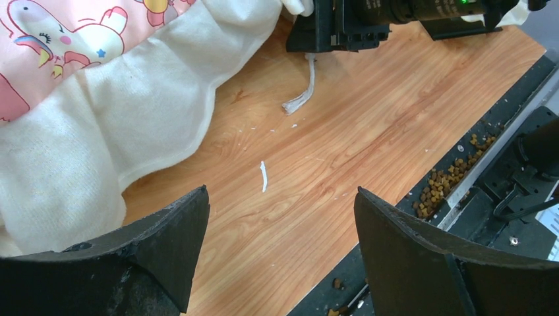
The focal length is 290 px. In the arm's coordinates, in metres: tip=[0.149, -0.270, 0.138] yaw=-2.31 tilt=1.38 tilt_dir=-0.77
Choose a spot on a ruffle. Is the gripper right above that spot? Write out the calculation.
Ruffle: pixel (131, 112)
Spot straight below the gripper: (257, 244)
Gap right in the image ≈ -0.090 m
Gap up in the image ≈ 0.052 m
Image right, in the arm's axes = (cos(yaw), sin(yaw)) = (cos(-2.31), sin(-2.31)) = (-0.674, -0.739)
Image up, in the arm's axes = (-sin(yaw), cos(yaw)) = (0.739, -0.674)
Move = gap right × image right + gap up × image up = -0.090 × (-0.674, -0.739) + 0.052 × (0.739, -0.674) = (0.099, 0.031) m
Target = tip + move = (0.149, -0.270) + (0.099, 0.031) = (0.248, -0.239) m
Distance to move = √(0.099² + 0.031²) = 0.104 m
Lined up (within 0.02 m)? 0.104 ≥ 0.02, so no
